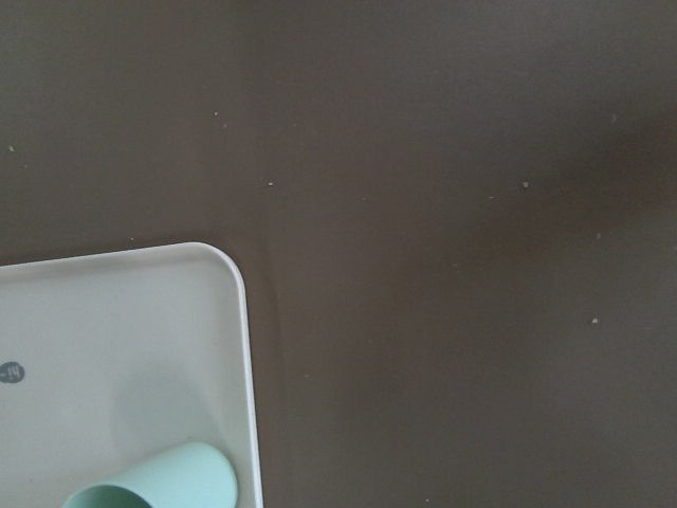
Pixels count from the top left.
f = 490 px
(1) Depth estimate for the spot at pixel (6, 439), please.
Solution: Estimated at 36.6 centimeters.
(2) How far is the spot at pixel (55, 287) from the spot at pixel (67, 97)?
Solution: About 13.7 centimeters apart.
(3) Estimate the distance that separates the spot at pixel (444, 261) and the spot at pixel (619, 57).
Solution: ~14.0 centimeters
(4) Does the spot at pixel (67, 97) lie farther from the camera than the spot at pixel (444, 261)?
Solution: yep
